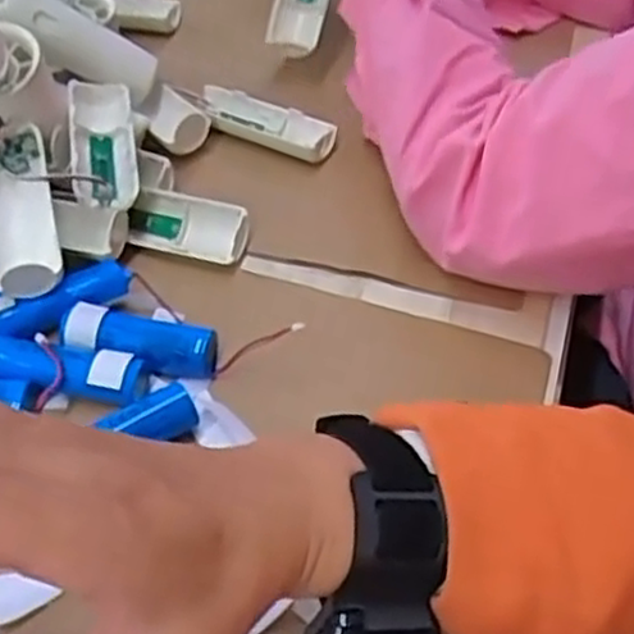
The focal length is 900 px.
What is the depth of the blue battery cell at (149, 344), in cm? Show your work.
Opposite edges: (60, 326), (217, 359)
Actual size: about 7.6 cm
Size in the image = sqrt((217 - 60)^2 + (359 - 326)^2) = 160 px
Depth = focal length * actual size / size in the image = 900 * 7.6 / 160 = 42.8 cm
